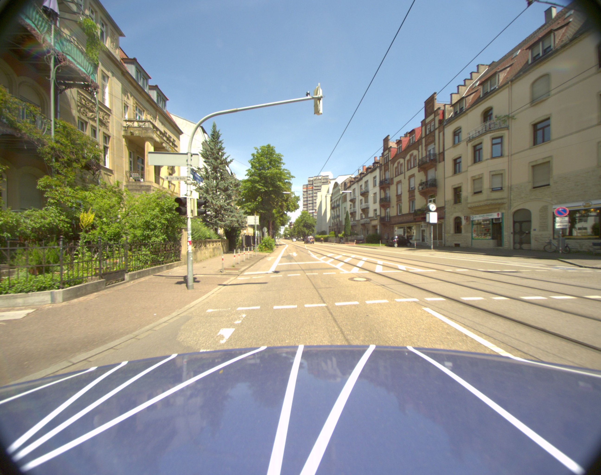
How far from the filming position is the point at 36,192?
26.3ft

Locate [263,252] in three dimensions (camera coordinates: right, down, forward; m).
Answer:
(-4.37, 1.47, 23.96)

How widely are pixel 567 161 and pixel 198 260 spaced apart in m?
26.8

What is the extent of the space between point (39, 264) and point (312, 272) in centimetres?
931

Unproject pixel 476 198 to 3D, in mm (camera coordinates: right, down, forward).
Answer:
(17496, -4101, 21137)

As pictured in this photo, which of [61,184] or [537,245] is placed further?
[537,245]

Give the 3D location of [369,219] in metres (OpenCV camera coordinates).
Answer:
(15.19, -4.62, 47.46)

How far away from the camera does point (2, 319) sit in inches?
170

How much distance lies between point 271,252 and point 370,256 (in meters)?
11.6

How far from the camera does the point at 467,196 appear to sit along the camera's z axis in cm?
2337

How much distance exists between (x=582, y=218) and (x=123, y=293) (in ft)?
85.8

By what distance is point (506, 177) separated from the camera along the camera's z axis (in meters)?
19.2

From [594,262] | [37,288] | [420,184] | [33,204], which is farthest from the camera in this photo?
[420,184]

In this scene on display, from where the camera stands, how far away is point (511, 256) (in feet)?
52.0

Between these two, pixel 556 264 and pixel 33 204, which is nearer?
pixel 33 204

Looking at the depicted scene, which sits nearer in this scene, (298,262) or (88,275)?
(88,275)

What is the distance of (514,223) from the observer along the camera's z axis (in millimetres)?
18989

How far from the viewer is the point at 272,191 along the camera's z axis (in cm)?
2552

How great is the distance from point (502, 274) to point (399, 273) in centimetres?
436

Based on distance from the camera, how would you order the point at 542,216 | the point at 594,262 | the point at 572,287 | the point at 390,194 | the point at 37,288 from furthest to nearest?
the point at 390,194 > the point at 542,216 > the point at 594,262 > the point at 572,287 > the point at 37,288

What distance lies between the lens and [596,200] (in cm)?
1395

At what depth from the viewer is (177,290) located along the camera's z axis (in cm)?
694

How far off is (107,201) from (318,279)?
434 inches
